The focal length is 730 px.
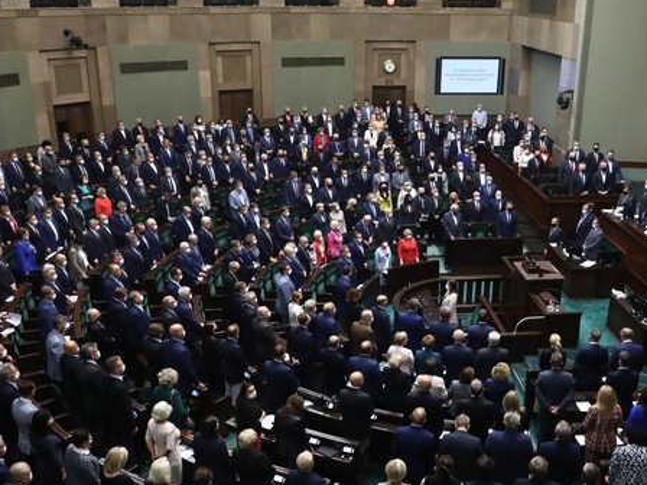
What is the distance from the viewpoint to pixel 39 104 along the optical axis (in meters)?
19.9

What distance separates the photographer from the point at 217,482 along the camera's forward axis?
6261 millimetres

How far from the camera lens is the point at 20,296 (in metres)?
10.3

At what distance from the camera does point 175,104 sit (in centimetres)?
2298

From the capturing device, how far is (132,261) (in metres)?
11.6

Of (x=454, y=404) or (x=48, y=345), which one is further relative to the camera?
(x=48, y=345)

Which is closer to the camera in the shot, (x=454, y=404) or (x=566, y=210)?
(x=454, y=404)

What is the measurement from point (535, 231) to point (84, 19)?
43.8 feet

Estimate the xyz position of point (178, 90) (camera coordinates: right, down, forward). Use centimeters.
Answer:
(-434, -460, 2285)

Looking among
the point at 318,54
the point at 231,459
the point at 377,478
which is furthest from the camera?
the point at 318,54

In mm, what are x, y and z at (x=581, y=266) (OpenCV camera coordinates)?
(4452, 411, 12285)

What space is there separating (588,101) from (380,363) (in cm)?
1299

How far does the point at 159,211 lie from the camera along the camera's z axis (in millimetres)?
15058

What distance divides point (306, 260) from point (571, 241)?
4930 mm

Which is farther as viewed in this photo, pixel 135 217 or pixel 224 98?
pixel 224 98

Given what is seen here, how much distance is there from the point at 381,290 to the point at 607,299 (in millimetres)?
3969

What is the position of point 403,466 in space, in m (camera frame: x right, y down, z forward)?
(0.59, 1.64, 5.30)

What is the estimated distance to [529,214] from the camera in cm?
1580

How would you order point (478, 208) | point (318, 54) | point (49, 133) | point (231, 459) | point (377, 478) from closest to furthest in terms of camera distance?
1. point (231, 459)
2. point (377, 478)
3. point (478, 208)
4. point (49, 133)
5. point (318, 54)

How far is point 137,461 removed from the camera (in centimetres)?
794

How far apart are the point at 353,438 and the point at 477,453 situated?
156cm

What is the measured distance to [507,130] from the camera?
20.4m

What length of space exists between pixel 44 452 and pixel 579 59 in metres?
17.0
